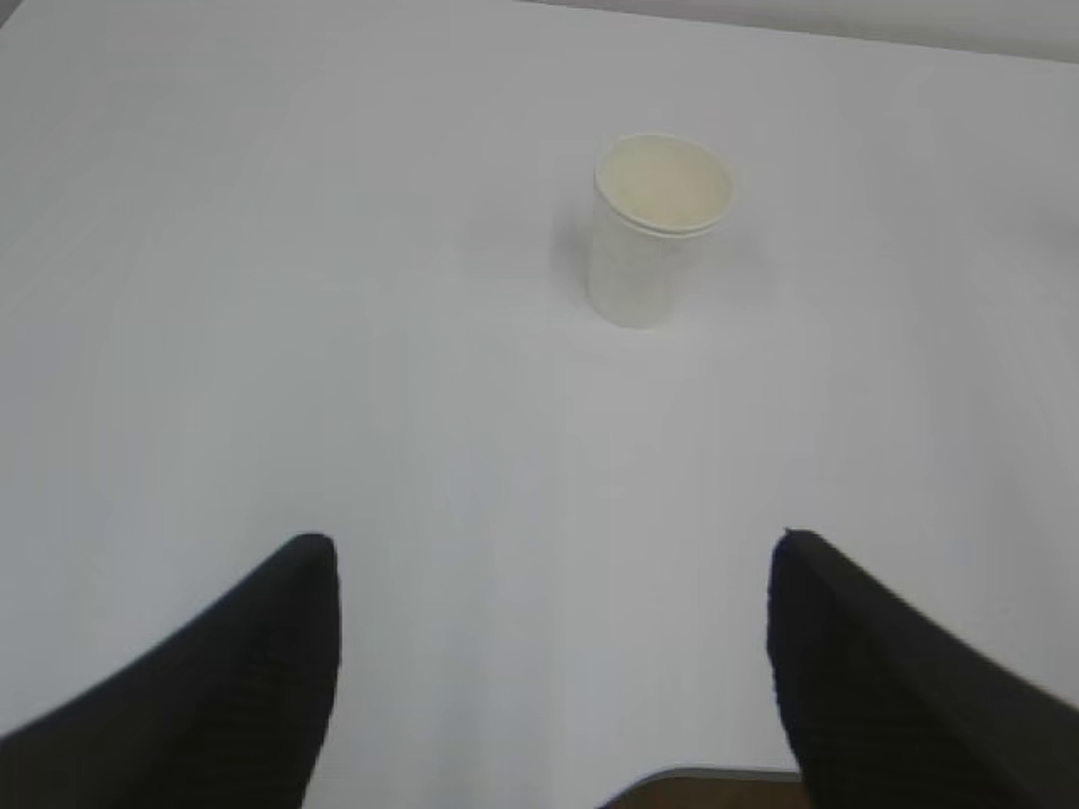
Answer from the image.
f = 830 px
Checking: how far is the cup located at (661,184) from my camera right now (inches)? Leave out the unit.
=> 18.0
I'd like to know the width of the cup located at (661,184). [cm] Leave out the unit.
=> 5.7
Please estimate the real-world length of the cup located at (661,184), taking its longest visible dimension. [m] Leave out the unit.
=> 0.101
